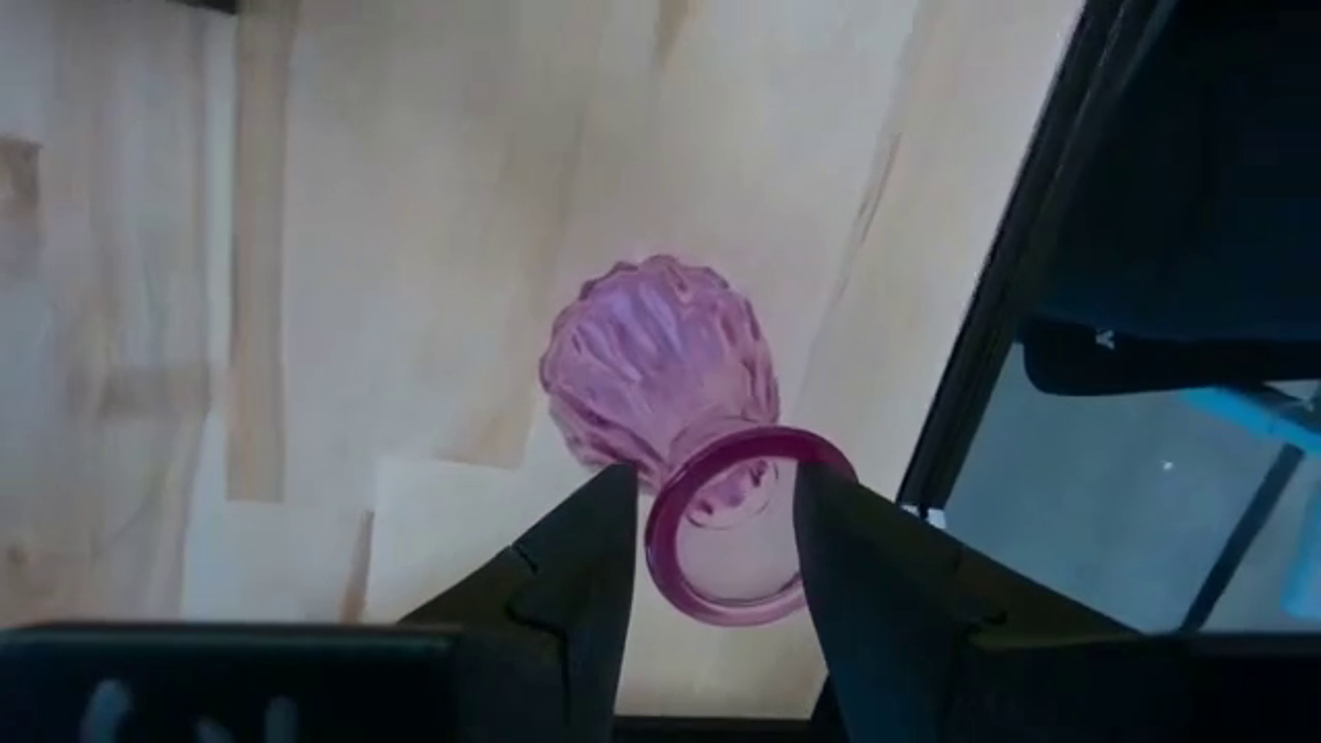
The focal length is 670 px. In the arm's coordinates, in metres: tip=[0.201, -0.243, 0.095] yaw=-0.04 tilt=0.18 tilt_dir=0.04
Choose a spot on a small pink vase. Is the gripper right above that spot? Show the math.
Small pink vase: at (665, 382)
Spot straight below the gripper: (722, 485)
Offset right in the picture ≈ -0.003 m
Offset up in the picture ≈ 0.005 m
Picture right, in the arm's axes = (cos(yaw), sin(yaw)) = (cos(-0.04), sin(-0.04)) = (0.999, -0.040)
Picture up, in the arm's axes = (-sin(yaw), cos(yaw)) = (0.040, 0.999)
Move = offset right × picture right + offset up × picture up = -0.003 × (0.999, -0.040) + 0.005 × (0.040, 0.999) = (-0.003, 0.005) m
New position = tip + move = (0.201, -0.243) + (-0.003, 0.005) = (0.198, -0.238) m
Distance to move = √((-0.003)² + 0.005²) = 0.006 m
Lined up (within 0.02 m)? 0.006 < 0.02, so yes
